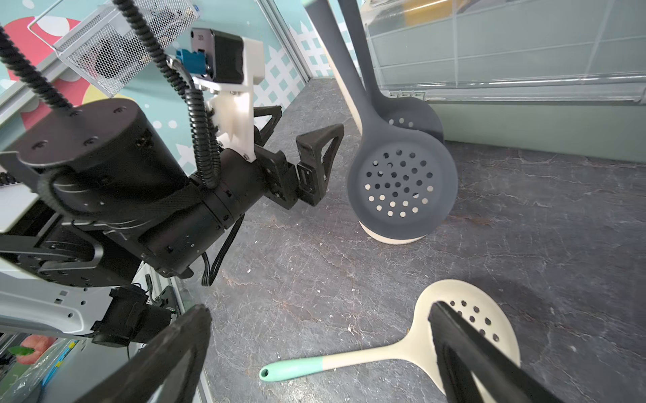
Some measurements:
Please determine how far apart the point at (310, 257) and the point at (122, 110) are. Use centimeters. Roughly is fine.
Roughly 33 centimeters

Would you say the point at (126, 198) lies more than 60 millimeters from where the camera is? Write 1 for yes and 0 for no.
1

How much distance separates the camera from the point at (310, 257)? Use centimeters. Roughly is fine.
Roughly 41 centimeters

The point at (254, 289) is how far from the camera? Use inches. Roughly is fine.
Roughly 17 inches

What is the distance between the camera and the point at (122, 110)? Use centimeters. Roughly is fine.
Roughly 14 centimeters

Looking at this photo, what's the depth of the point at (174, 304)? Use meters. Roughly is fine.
Roughly 0.52 meters

